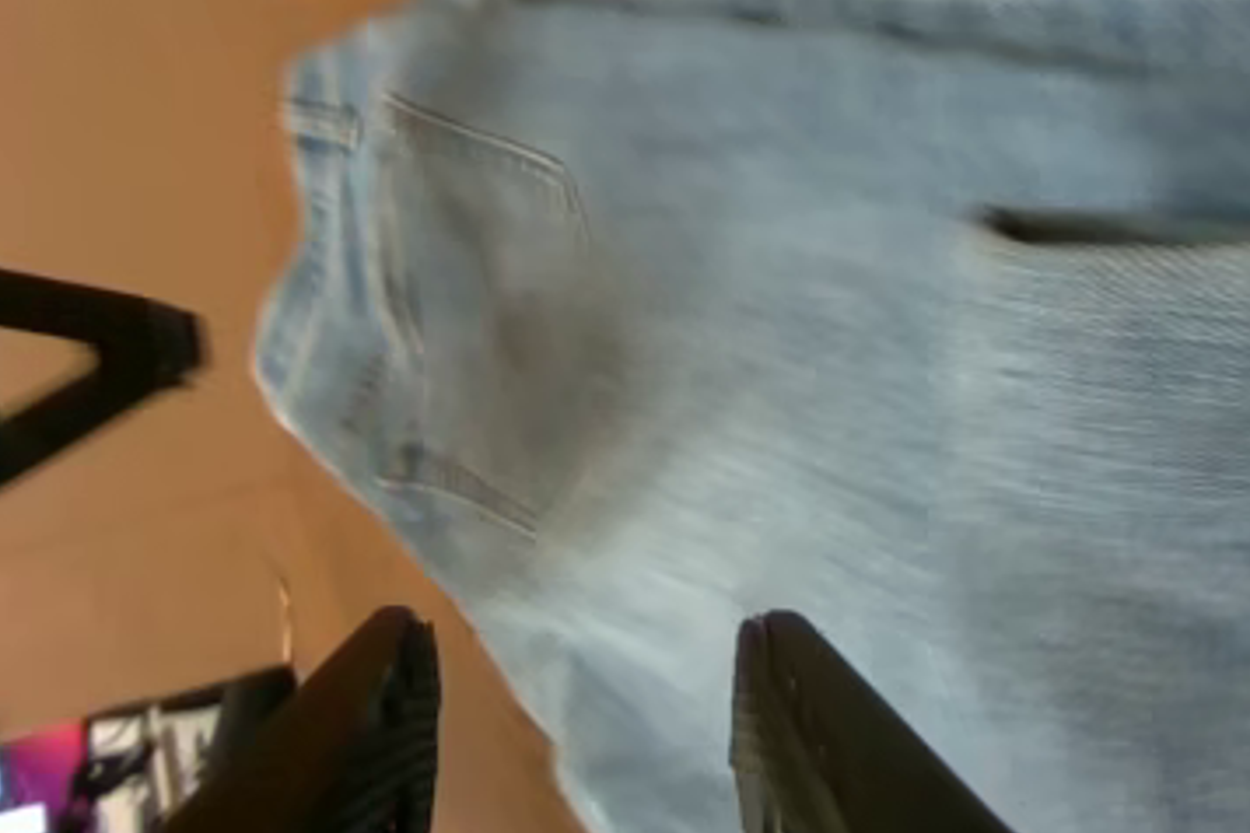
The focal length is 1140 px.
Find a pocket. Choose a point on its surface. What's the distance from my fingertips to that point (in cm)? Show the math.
Where the fingertips would meet: pixel (579, 667), depth ≈ 9.5 cm
Pocket: pixel (495, 320), depth ≈ 39.0 cm
Forward = object depth - fingertip depth = 39.0 - 9.5 = 29.5 cm
Right of the fingertips ≈ -2.9 cm
Down from the fingertips ≈ -1.1 cm
Straight-line distance = √(forward² + right² + down²) = √(29.5² + (-2.9)² + (-1.1)²) = 29.7 cm
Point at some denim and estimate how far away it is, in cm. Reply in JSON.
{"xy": [1062, 309], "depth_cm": 16.8}
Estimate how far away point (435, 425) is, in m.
0.441
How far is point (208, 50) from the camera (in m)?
0.788
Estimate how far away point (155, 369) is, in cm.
20.7
